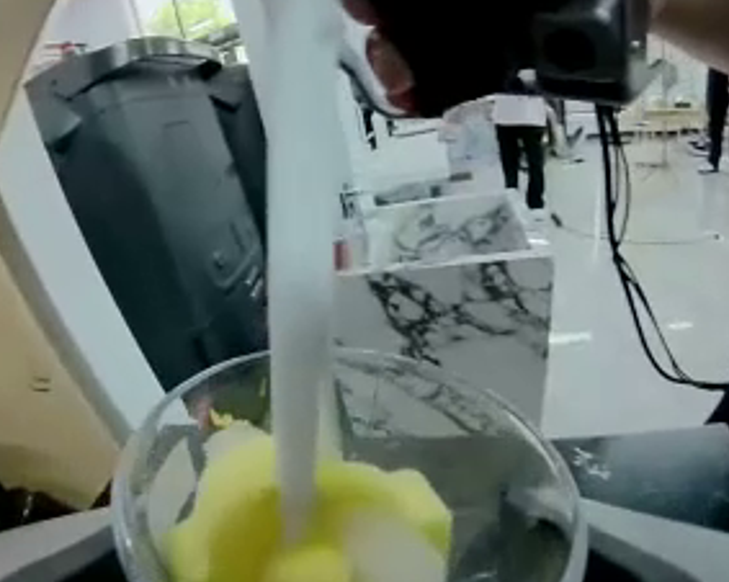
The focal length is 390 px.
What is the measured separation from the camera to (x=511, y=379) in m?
0.748

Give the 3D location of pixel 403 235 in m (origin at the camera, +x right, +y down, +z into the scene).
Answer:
(0.107, -0.153, 1.066)

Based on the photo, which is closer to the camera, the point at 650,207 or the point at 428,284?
the point at 428,284

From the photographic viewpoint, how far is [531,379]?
73.8 centimetres

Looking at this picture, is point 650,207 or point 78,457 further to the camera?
point 650,207

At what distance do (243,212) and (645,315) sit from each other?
76.01 inches

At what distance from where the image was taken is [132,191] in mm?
651

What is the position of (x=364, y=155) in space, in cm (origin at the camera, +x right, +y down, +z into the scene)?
(0.3, -44.1, 123.6)

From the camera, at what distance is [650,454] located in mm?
218

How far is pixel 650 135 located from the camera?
389.9 centimetres

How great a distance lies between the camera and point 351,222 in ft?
2.712

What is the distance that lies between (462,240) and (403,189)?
1.948 feet

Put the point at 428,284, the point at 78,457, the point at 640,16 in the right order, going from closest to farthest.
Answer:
the point at 640,16 → the point at 78,457 → the point at 428,284

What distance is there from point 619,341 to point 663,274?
784mm

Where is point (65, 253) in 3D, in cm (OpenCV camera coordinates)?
(-41.5, -5.8, 45.5)

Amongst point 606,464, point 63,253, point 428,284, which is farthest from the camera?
point 428,284

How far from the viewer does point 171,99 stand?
742 mm

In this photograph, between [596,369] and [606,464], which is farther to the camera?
[596,369]

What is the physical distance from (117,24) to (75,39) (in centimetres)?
69.3

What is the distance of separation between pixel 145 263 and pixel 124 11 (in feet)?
18.306

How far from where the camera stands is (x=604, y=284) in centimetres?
201.7

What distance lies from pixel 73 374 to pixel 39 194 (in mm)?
268

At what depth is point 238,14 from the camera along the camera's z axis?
37.07 inches
